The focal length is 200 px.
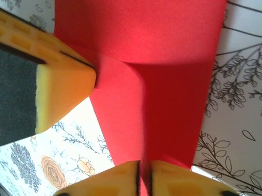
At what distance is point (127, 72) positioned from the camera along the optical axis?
101 mm

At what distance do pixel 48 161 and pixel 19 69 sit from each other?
0.459 ft

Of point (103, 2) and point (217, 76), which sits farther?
point (103, 2)

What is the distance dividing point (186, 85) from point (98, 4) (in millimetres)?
60

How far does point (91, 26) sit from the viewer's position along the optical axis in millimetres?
107

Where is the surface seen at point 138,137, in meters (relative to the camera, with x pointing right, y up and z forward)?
(0.004, -0.021, 0.109)

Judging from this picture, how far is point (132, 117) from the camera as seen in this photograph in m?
0.108

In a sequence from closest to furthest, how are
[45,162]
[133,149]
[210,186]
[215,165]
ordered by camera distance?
[210,186] → [215,165] → [133,149] → [45,162]

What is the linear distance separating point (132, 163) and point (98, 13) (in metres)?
0.074

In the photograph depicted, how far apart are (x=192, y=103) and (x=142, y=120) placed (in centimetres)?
2.9

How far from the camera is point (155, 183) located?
6.9 cm

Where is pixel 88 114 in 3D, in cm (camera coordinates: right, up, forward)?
(-2.8, -1.1, 13.5)

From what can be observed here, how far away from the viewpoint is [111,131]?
122mm

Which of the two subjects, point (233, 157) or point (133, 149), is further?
point (133, 149)

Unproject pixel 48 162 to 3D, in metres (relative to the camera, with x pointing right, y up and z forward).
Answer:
(-0.076, -0.060, 0.193)

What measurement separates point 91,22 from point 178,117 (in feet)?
0.218

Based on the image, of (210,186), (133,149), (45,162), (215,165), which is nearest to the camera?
(210,186)

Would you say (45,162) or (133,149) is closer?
(133,149)

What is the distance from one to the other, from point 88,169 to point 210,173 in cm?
9.6

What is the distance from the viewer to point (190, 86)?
0.084m

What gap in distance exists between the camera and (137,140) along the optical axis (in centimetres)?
11.1

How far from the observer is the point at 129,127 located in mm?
111

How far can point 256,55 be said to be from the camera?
6.8cm
